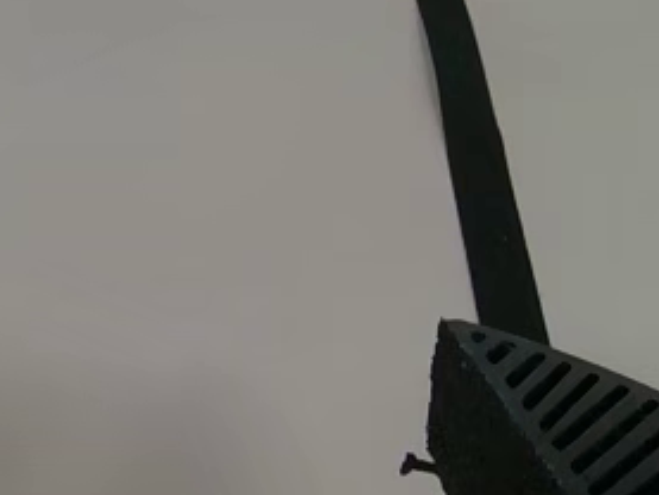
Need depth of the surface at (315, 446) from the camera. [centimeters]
31.4 cm

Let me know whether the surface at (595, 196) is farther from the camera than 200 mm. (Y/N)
Y

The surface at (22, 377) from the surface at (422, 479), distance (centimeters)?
14.3 cm

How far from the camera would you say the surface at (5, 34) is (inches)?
18.0 in

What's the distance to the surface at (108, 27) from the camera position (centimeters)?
46.9 cm

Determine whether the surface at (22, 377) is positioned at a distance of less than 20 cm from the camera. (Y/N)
N

